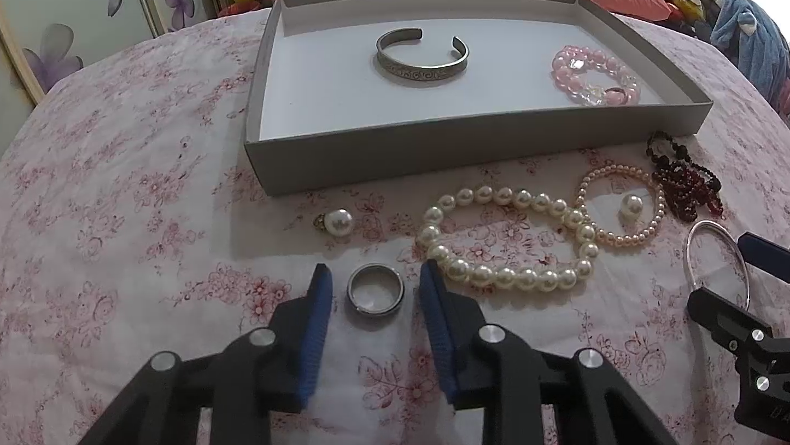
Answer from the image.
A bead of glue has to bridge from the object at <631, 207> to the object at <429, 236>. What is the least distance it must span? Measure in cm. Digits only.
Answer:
2.7
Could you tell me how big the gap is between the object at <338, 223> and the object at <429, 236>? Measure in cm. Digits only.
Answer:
2.7
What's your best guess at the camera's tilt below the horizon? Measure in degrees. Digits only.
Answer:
57
